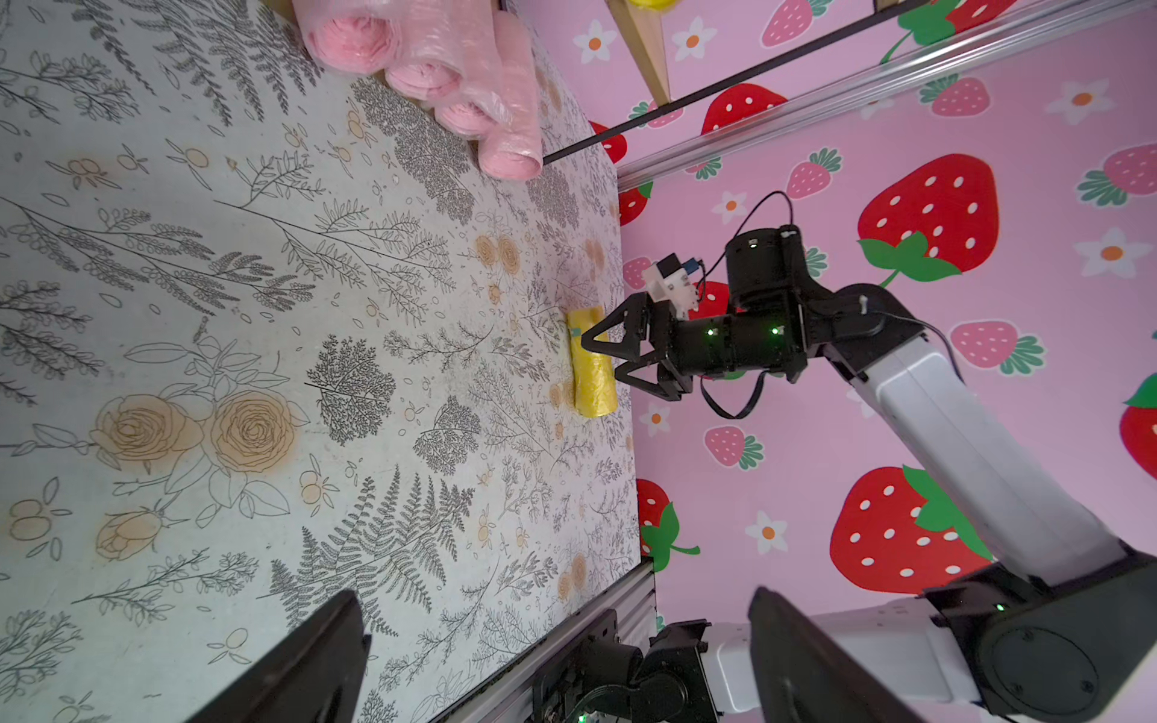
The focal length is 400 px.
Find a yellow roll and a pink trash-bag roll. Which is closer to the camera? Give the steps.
Yellow roll: pixel (596, 395), depth ≈ 51.9 cm
Pink trash-bag roll: pixel (351, 31), depth ≈ 24.8 cm
Comparison: 24.8 < 51.9
Closer: pink trash-bag roll
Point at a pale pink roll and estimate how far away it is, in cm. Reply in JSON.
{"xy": [460, 116], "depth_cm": 34.2}
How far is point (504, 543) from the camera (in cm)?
36.8
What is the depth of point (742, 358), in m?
0.389
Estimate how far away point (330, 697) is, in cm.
8.1
